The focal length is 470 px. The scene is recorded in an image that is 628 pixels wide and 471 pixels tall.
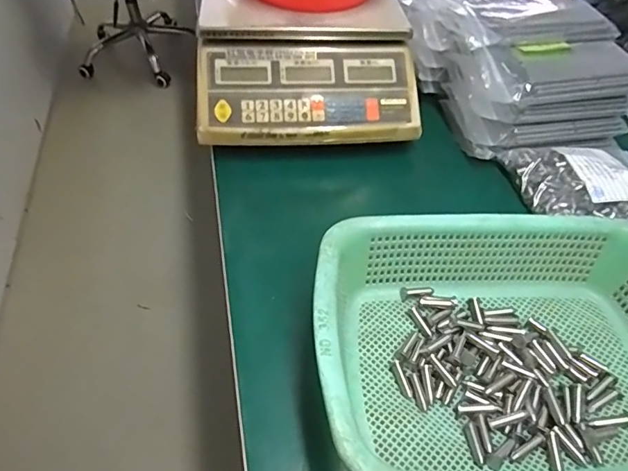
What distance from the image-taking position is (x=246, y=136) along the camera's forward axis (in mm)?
551

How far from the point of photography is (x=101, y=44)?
2.252m

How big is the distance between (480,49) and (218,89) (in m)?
0.297

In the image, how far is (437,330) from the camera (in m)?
0.397

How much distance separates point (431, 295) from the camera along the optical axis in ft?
1.369

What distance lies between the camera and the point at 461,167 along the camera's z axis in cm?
59.4

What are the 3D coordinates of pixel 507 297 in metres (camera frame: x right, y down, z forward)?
(0.178, 0.058, 0.420)

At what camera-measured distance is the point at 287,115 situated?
556 millimetres

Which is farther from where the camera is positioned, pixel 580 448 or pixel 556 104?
pixel 556 104

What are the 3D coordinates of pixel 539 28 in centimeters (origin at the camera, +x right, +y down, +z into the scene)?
(26.1, -23.5, 55.8)

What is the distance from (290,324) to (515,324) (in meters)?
0.196

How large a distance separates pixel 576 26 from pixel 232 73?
40.6 centimetres

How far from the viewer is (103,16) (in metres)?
2.214

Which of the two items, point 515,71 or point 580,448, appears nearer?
point 580,448

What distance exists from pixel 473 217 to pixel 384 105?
0.228 m

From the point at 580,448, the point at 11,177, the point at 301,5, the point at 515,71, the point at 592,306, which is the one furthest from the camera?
the point at 11,177

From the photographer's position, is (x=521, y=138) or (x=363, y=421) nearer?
(x=363, y=421)

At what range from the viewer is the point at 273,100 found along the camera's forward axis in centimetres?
56.2

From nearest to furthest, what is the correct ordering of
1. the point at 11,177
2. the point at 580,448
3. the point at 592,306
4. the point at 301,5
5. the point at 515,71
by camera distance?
the point at 580,448 → the point at 592,306 → the point at 515,71 → the point at 301,5 → the point at 11,177

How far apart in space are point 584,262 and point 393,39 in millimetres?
345

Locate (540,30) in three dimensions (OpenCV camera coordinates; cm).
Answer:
(26.2, -23.2, 55.7)

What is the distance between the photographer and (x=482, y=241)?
400mm

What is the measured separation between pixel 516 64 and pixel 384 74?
148 mm
